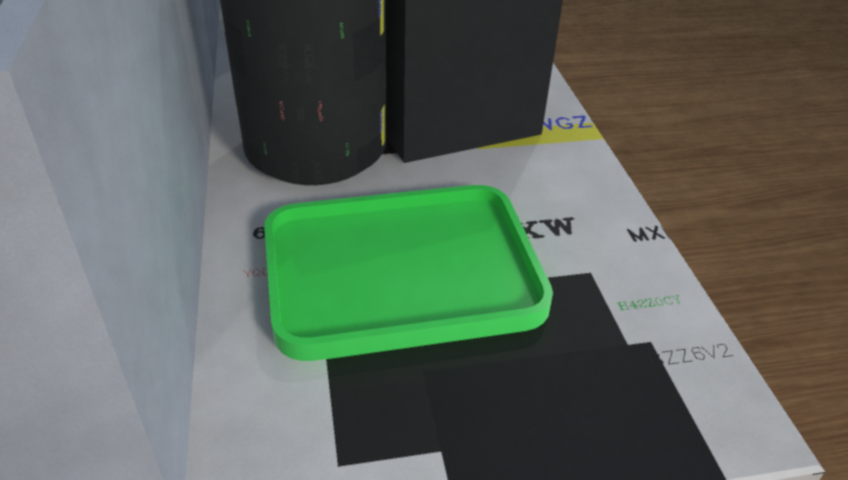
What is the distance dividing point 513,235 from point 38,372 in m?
0.23

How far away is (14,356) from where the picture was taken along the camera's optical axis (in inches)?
7.18

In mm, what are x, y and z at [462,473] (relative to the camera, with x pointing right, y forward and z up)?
(14, 265, -85)

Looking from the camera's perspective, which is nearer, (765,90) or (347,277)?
(347,277)

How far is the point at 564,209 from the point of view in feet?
1.26

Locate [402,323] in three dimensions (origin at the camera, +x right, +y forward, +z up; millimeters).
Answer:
(-9, 316, -36)

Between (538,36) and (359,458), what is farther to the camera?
(538,36)

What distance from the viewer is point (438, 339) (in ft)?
1.02

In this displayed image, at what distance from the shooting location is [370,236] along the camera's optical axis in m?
0.36

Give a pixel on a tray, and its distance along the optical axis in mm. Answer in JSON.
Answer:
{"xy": [400, 272], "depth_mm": 339}

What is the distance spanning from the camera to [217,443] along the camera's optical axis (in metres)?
0.27

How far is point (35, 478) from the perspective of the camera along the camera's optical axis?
216 millimetres

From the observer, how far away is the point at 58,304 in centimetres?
17.4

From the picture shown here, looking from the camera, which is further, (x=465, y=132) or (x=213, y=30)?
(x=213, y=30)

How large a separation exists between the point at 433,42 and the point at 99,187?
218 millimetres

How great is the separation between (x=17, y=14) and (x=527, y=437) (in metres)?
0.21

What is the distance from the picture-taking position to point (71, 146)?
168 millimetres

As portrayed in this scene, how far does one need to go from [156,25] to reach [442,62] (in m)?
0.14
